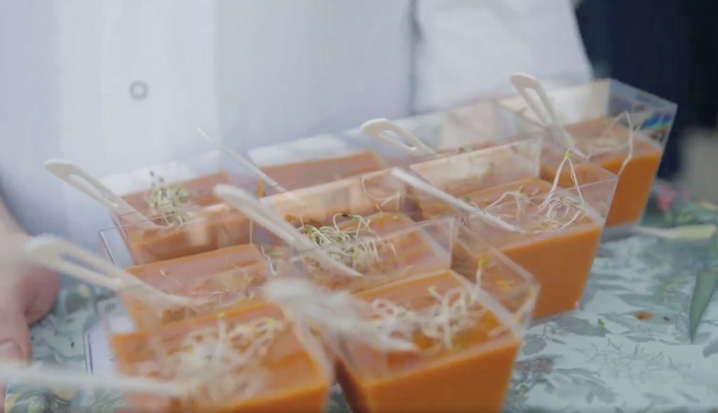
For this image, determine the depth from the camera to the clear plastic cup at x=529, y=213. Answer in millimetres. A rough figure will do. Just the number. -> 327
